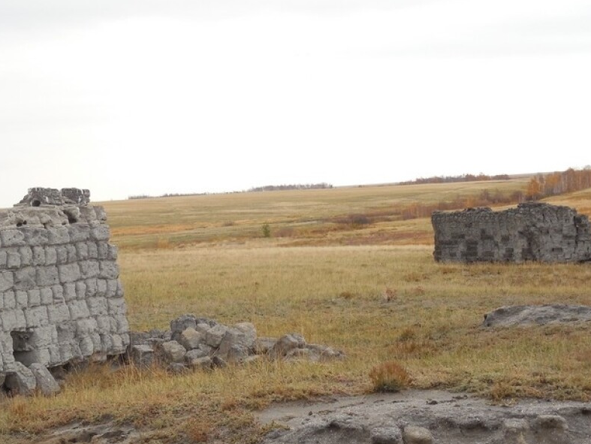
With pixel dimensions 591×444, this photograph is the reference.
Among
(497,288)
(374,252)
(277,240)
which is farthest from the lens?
(277,240)

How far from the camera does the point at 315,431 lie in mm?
8528

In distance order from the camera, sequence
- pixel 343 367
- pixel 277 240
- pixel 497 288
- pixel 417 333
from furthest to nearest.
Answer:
pixel 277 240
pixel 497 288
pixel 417 333
pixel 343 367

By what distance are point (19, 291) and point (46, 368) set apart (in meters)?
1.34

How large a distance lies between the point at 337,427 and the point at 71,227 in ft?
25.8

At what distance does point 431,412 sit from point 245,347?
232 inches

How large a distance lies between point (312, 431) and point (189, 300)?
16.6 meters

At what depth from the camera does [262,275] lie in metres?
30.7

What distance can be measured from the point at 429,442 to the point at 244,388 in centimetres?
328

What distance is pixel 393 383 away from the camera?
10.1 m

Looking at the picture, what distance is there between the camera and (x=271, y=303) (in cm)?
2304

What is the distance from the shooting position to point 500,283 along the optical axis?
2572 cm

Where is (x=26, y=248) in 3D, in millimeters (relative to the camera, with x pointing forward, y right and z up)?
(13658, -4466, -439)

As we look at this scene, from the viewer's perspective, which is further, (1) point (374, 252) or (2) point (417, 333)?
(1) point (374, 252)

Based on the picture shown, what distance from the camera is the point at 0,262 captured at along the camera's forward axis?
43.2 feet

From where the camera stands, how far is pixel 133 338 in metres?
16.0

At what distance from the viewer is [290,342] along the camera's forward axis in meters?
14.0

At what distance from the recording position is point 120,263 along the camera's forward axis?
42111mm

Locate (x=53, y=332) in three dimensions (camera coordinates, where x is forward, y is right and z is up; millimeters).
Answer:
(13887, -4097, -1872)

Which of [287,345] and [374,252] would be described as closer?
[287,345]

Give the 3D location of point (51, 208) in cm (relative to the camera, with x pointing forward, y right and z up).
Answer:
(1470, -436, 24)

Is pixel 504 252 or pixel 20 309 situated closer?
pixel 20 309

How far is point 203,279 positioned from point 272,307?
28.0 ft
